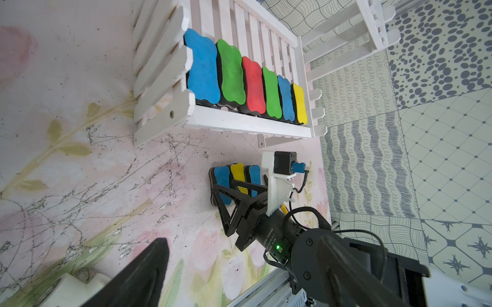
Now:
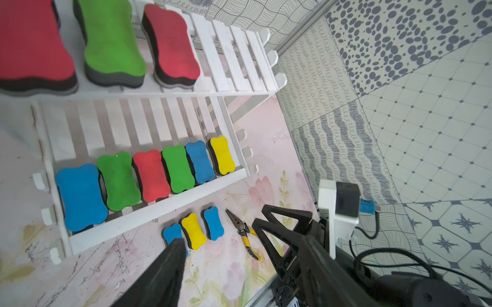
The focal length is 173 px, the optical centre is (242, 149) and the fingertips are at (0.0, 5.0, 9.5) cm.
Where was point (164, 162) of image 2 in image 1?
[263, 80]
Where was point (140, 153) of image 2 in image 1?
[247, 58]
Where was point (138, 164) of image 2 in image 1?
[245, 68]
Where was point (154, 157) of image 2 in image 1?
[257, 70]
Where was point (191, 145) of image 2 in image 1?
[281, 79]
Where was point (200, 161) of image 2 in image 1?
[286, 98]
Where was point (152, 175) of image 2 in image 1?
[254, 86]
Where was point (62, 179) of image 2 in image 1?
[190, 38]
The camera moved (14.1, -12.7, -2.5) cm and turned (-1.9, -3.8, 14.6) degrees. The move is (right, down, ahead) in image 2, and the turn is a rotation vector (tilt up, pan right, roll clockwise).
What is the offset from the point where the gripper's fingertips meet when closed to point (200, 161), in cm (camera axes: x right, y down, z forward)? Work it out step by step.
Same point in image 1: (286, 98)
Lens distortion: small
With the camera's turn undone = (286, 98) rotated by (1.9, 3.8, -14.6) degrees = (283, 80)
Parallax in x = 283 - 200 = 83 px
Pixels from centre = 283 - 242 = 41 px
Depth = (focal length × move right - pixels from centre × move ahead) / parallax = (173 × 14.1 - 41 × (-2.5)) / 83 = (2439.3 - (-102.5)) / 83 = 2541.8 / 83 = 30.6 cm
Right of the camera ≈ -7.5 cm
Down from the camera ≈ 1.9 cm
Offset = (right, down, depth) - fingertips = (-7.5, 1.9, 30.6) - (0.0, 5.0, 9.5) = (-7.5, -3.1, 21.1) cm
Is that point where the fingertips would close? no
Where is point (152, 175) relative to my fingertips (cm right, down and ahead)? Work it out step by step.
Same point in image 1: (254, 86)
Lens distortion: small
With the camera's turn undone = (254, 86) rotated by (1.9, 3.8, -14.6) degrees = (248, 77)
Parallax in y = 77 - 175 = -98 px
Pixels from centre = 77 - 149 = -72 px
Depth = (focal length × move down - pixels from centre × move ahead) / parallax = (173 × (-12.7) - (-72) × (-2.5)) / (-98) = (-2197.1 - 180) / (-98) = -2377.1 / (-98) = 24.3 cm
Right of the camera ≈ -12.7 cm
Down from the camera ≈ 3.5 cm
Offset = (right, down, depth) - fingertips = (-12.7, 3.5, 24.3) - (0.0, 5.0, 9.5) = (-12.7, -1.5, 14.8) cm
Is that point where the fingertips would close? no
